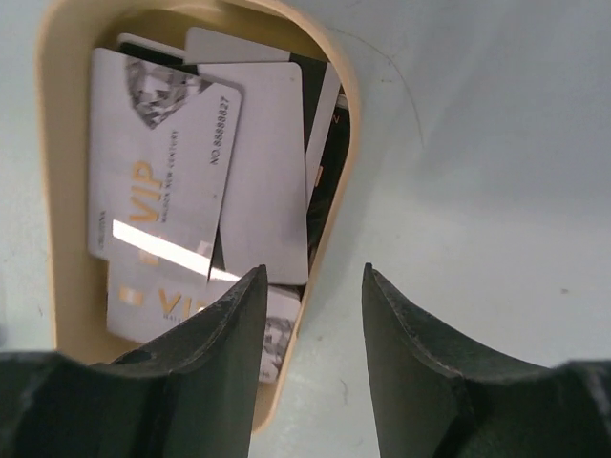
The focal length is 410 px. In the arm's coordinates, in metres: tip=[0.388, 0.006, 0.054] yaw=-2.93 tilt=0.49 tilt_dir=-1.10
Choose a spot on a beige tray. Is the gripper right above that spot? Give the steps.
Beige tray: pixel (82, 26)
Spot straight below the gripper: (318, 255)
Error right in the picture: about -0.074 m
Error up in the picture: about 0.082 m
Picture right, in the arm's axes = (cos(yaw), sin(yaw)) = (cos(-2.93), sin(-2.93)) = (-0.978, -0.210)
Picture up, in the arm's axes = (-sin(yaw), cos(yaw)) = (0.210, -0.978)
Move = error right * picture right + error up * picture up = -0.074 * (-0.978, -0.210) + 0.082 * (0.210, -0.978) = (0.090, -0.065) m
Target = tip + move = (0.388, 0.006) + (0.090, -0.065) = (0.478, -0.059) m
Length of the move = sqrt(0.090^2 + (-0.065)^2) = 0.111 m
Lined up (within 0.02 m)? 0.111 >= 0.02, so no
